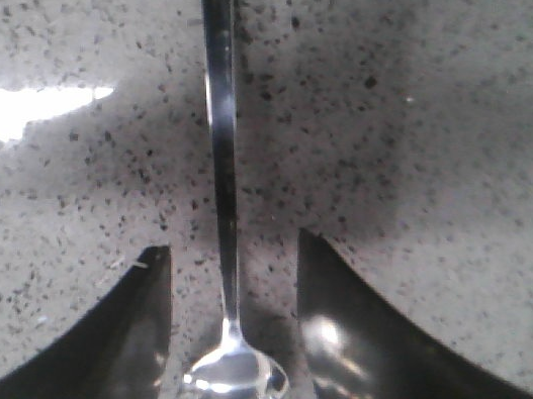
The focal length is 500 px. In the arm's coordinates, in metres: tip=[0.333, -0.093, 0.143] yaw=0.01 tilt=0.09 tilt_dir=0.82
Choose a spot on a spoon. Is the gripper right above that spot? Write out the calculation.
Spoon: pixel (235, 372)
Spot straight below the gripper: (232, 223)
Error right in the picture ≈ -0.001 m
Error up in the picture ≈ -0.054 m
Picture right, in the arm's axes = (cos(yaw), sin(yaw)) = (cos(0.01), sin(0.01)) = (1.000, 0.010)
Picture up, in the arm's axes = (-sin(yaw), cos(yaw)) = (-0.010, 1.000)
Move = error right * picture right + error up * picture up = -0.001 * (1.000, 0.010) + (-0.054) * (-0.010, 1.000) = (0.000, -0.054) m
New position = tip + move = (0.333, -0.093) + (0.000, -0.054) = (0.333, -0.147) m
Distance to move = sqrt(0.000^2 + (-0.054)^2) = 0.054 m
Lined up (within 0.02 m)? 0.054 >= 0.02, so no
